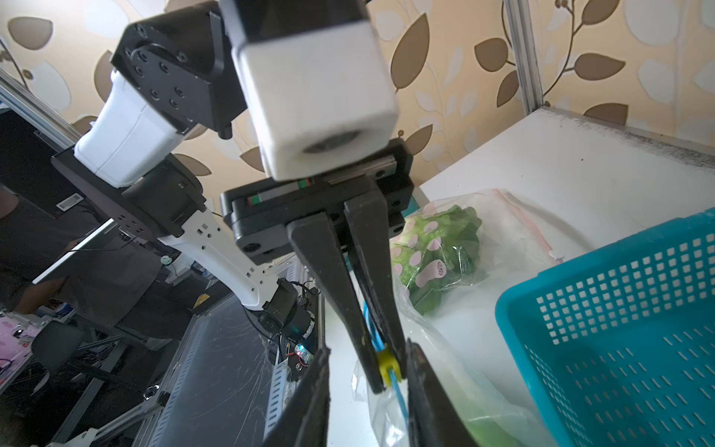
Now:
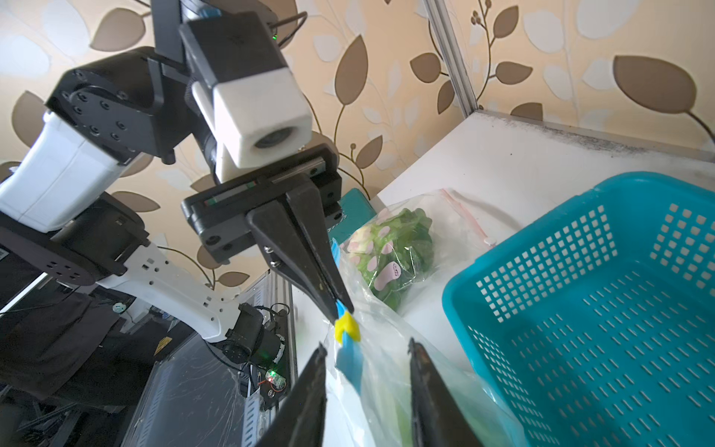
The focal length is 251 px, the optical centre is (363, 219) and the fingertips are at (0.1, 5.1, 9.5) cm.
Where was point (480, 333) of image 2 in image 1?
[535, 354]
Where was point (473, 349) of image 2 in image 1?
[531, 371]
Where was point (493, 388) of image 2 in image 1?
[552, 419]
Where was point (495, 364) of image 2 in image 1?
[553, 391]
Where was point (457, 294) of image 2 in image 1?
[513, 307]
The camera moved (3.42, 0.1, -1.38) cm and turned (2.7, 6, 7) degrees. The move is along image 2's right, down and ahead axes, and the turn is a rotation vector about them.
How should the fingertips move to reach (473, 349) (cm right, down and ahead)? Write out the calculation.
In image 1: (531, 371)
Lens distortion: small
Without the rotation = (531, 371) rotated by (-2.7, -6, -7) degrees = (516, 357)
Parallax in x = 516 - 473 = 43 px
Pixels from centre = 516 - 363 = 153 px
Depth = (focal length * move right - pixels from centre * move ahead) / parallax = (251 * 3.42 - 153 * (-1.38)) / 43 = (858.42 - (-211.14)) / 43 = 1069.56 / 43 = 24.9 cm
Right of the camera: about 10.9 cm
Down from the camera: about 12.1 cm
From the fingertips = (right, down, depth) - fingertips = (10.9, 12.1, 24.9) - (0.1, 5.1, 9.5) = (10.8, 7.0, 15.4) cm
Between the fingers? no
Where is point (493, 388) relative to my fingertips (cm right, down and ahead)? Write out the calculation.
In image 1: (552, 419)
Lens distortion: small
Without the rotation = (552, 419) rotated by (-2.7, -6, -7) degrees = (541, 401)
Parallax in x = 541 - 493 = 48 px
Pixels from centre = 541 - 363 = 178 px
Depth = (focal length * move right - pixels from centre * move ahead) / parallax = (251 * 3.42 - 178 * (-1.38)) / 48 = (858.42 - (-245.64)) / 48 = 1104.06 / 48 = 23.0 cm
Right of the camera: about 12.0 cm
Down from the camera: about 14.6 cm
From the fingertips = (right, down, depth) - fingertips = (12.0, 14.6, 23.0) - (0.1, 5.1, 9.5) = (11.9, 9.5, 13.5) cm
Between the fingers? no
